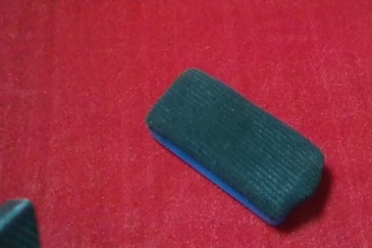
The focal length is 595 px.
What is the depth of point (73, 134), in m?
0.406
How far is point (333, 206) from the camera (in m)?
0.382
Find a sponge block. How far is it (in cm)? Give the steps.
Position in the image: (235, 145)
Endpoints: (167, 91), (309, 197)
Span in pixels = √((309 - 167)² + (197 - 91)²) = 177 px
Actual span ≈ 11.5 cm
Distance = focal length · actual span / span in pixels = 595 · 11.5 / 177 = 38.7 cm
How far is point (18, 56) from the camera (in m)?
0.441
